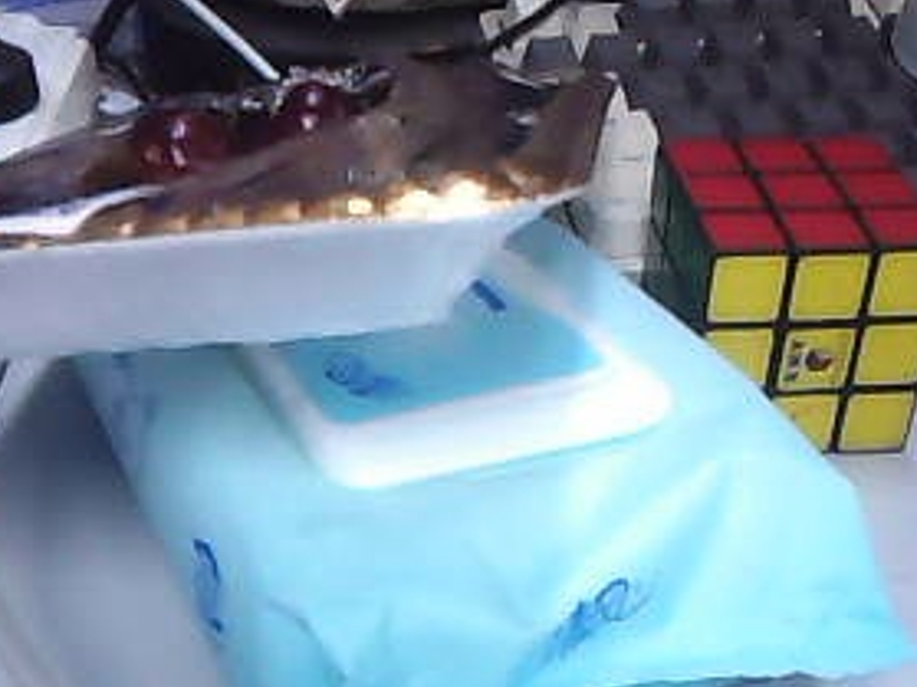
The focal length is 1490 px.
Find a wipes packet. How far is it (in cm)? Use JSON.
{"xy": [530, 540], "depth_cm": 25.0}
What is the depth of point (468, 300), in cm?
30.6
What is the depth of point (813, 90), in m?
0.430
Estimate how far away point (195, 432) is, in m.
0.279
